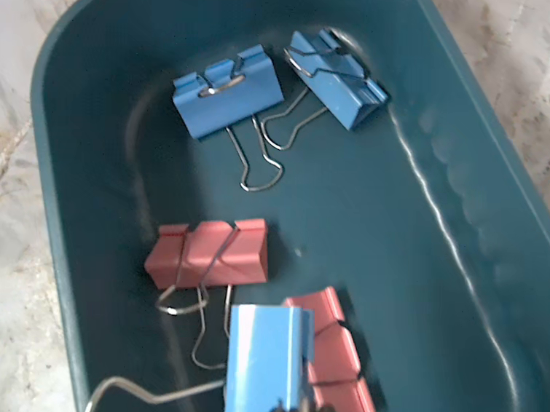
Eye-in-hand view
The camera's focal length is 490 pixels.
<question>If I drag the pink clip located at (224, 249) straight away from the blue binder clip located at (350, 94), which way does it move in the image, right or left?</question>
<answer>left</answer>
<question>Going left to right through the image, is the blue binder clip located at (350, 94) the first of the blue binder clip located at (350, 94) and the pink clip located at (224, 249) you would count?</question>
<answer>no</answer>
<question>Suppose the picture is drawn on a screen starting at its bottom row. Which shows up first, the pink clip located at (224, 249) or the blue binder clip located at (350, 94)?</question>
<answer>the pink clip</answer>
